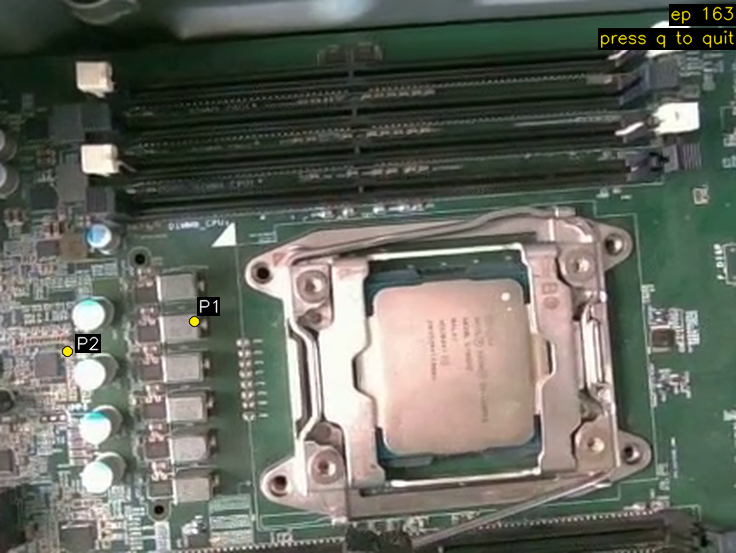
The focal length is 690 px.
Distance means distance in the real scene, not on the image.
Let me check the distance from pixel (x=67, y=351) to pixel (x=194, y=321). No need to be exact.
37 millimetres
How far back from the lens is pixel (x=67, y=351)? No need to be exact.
178 millimetres
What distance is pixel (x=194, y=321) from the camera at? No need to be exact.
173 millimetres
